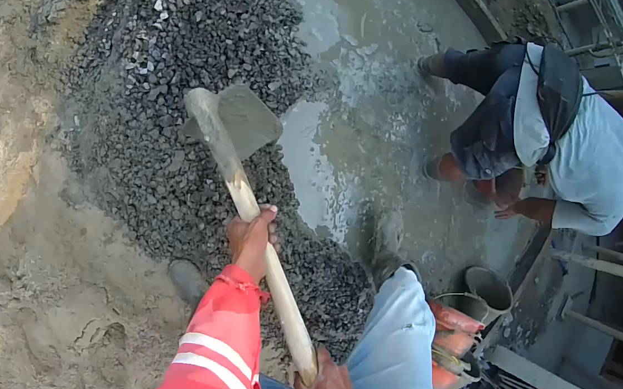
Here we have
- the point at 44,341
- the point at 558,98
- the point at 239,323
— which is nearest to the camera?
the point at 239,323

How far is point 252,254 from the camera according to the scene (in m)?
0.510

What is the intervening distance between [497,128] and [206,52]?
0.861 meters

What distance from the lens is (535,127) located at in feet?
2.420

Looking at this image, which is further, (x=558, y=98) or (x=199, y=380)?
(x=558, y=98)

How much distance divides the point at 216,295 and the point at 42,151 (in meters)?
1.112

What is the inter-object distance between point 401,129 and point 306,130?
0.428 metres

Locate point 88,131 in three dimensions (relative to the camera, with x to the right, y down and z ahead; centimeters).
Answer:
(-76.8, -23.9, 100.5)

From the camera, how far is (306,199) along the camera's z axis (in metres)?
1.202

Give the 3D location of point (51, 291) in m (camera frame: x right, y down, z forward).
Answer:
(-0.845, 0.314, 0.857)

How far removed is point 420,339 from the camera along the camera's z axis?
599 millimetres

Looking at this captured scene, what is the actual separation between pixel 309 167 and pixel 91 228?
0.820 metres

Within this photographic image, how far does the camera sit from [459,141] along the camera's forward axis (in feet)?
3.627

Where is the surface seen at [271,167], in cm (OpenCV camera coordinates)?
(-12.7, -8.5, 108.1)

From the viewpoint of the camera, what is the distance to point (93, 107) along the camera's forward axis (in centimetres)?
98.4

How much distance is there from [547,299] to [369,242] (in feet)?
7.428

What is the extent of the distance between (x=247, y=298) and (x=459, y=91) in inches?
58.61

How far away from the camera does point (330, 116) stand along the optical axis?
124.2 centimetres

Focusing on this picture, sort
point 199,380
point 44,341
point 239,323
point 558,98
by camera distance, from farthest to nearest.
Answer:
point 44,341, point 558,98, point 239,323, point 199,380

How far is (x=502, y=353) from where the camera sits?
196.5 centimetres

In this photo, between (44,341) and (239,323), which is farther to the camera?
(44,341)

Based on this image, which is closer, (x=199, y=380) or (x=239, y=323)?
(x=199, y=380)

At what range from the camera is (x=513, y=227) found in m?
1.768
